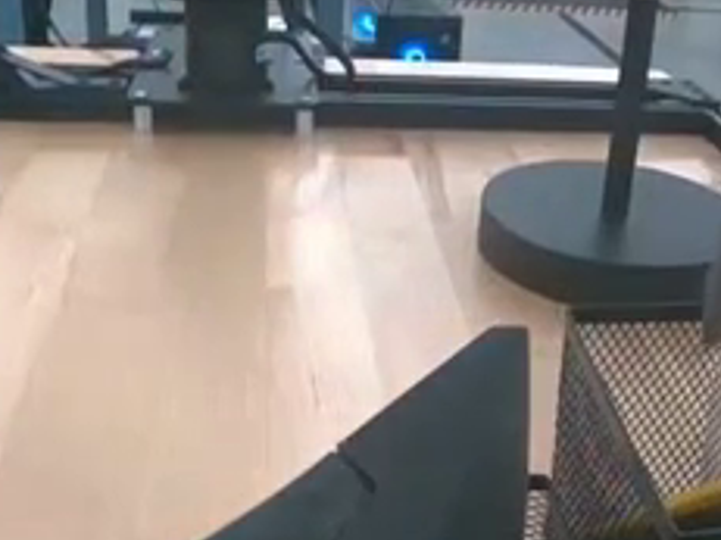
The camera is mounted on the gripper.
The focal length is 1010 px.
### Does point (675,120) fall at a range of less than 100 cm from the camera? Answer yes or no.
yes

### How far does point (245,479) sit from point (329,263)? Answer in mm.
Approximately 181 mm.

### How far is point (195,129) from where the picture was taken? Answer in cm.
72.2 cm or so.

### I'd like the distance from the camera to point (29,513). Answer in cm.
Somewhere near 36.8 cm.

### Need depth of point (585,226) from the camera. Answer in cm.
About 53.0 cm.

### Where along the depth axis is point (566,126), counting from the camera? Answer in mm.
740 mm.

